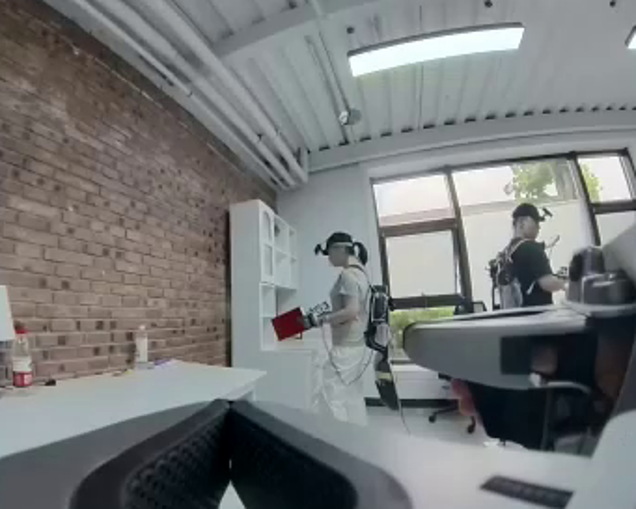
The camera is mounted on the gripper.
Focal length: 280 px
The camera is separated from the spot at 21,422 by 0.36 m.
The real-world distance between the desk seen at 92,403 and the spot at 450,109 is approximately 3.51 m.
Between the spot at 56,165 and the desk seen at 92,403, the one more in the foreground is the desk seen at 92,403.
Looking through the camera, the spot at 308,233 is about 3.19 m away.
The spot at 293,172 has a depth from the camera of 3.08 m.
Of the spot at 401,144 and the spot at 185,191, nearest the camera position is the spot at 185,191.
